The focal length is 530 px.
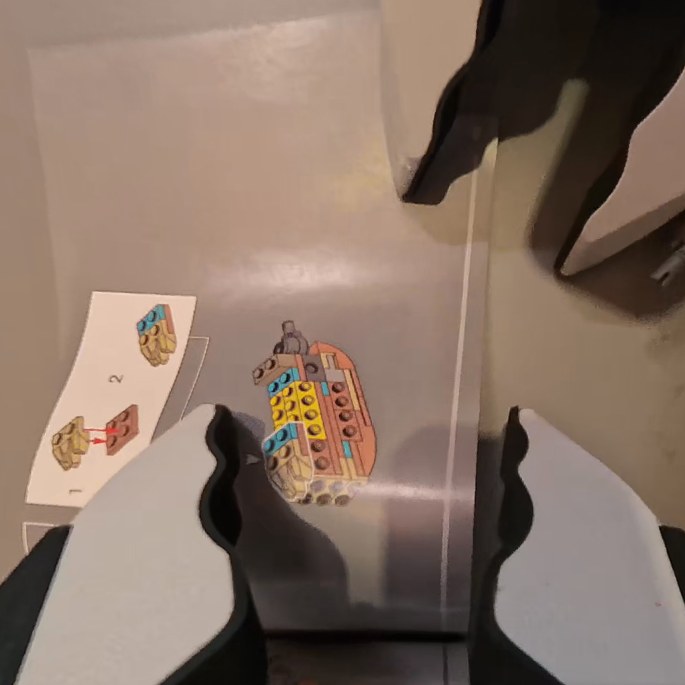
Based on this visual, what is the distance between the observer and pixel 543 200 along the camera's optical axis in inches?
6.42

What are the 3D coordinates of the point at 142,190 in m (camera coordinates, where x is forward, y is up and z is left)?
(0.183, 0.042, 0.060)

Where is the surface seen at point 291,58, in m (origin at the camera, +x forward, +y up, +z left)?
(0.178, 0.078, 0.014)

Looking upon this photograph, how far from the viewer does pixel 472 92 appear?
169 millimetres

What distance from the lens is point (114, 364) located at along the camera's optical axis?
17.7cm

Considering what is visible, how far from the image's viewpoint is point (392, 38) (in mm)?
133

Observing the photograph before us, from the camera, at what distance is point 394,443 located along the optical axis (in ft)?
0.533

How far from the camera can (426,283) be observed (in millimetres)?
167

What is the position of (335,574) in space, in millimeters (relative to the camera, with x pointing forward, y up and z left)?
(156, -74, 2)

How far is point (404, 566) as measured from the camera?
6.10 inches

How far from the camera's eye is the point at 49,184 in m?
0.187

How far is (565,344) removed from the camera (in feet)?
0.520
